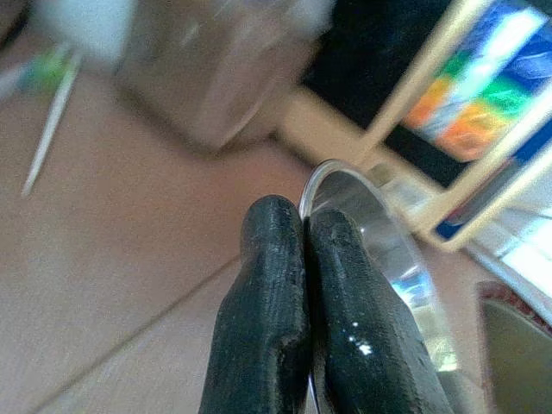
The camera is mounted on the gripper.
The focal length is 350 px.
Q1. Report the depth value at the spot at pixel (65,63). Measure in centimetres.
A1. 26.8 cm.

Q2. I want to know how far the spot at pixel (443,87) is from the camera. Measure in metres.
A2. 0.272 m.

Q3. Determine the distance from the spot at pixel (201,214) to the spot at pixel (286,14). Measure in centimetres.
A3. 14.4 cm.

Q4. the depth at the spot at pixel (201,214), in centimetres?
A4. 22.8 cm.

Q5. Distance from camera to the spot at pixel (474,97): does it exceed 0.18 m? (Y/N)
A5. Y.

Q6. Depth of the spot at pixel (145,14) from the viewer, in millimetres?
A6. 238 mm.

